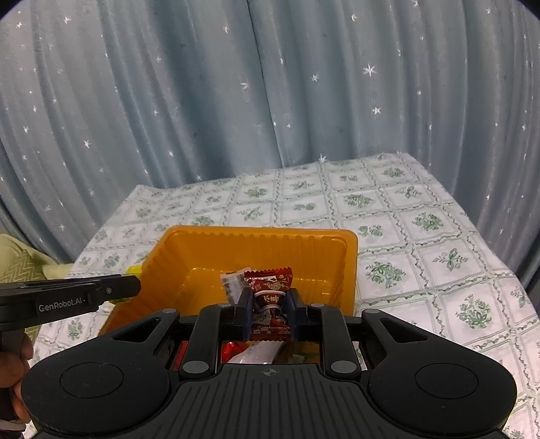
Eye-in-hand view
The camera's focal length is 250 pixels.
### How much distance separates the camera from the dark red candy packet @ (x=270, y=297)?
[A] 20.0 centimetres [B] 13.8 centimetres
B

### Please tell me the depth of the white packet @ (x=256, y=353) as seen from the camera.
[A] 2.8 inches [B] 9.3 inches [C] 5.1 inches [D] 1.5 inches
B

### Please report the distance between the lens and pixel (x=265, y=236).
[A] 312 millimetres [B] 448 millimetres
A

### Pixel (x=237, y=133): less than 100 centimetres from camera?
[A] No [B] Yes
B

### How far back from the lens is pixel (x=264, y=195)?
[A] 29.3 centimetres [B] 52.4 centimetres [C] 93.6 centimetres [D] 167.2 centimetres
B

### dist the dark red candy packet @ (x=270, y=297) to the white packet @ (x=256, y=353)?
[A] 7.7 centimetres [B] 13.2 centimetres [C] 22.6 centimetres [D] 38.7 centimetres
B

